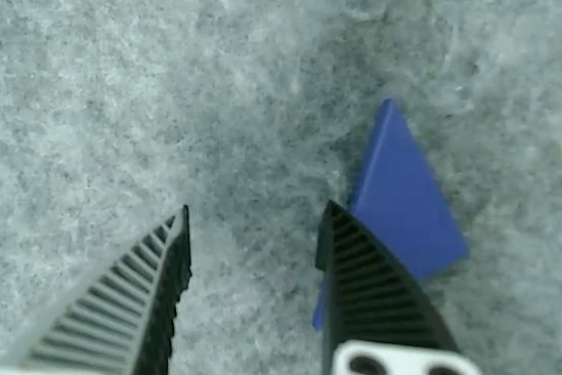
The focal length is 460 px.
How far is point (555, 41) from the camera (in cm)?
13.3
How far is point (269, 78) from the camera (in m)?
0.136
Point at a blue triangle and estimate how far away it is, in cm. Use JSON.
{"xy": [399, 203], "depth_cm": 12.7}
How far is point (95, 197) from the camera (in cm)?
14.0
